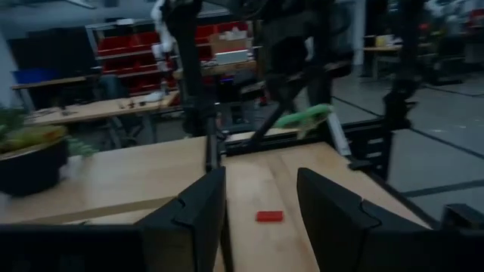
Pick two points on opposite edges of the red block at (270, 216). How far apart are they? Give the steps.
Actual size: about 4.9 cm
Edges: (255, 216), (283, 216)
Size in the image = 283 - 255 = 28 px
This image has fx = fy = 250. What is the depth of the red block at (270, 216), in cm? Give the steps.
Depth = focal length * actual size / size in the image = 250 * 4.9 / 28 = 43.8 cm
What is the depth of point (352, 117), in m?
3.330
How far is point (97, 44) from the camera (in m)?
3.776
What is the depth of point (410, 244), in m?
0.046
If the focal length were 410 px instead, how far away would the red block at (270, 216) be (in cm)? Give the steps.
Depth = focal length * actual size / size in the image = 410 * 4.9 / 28 = 71.8 cm
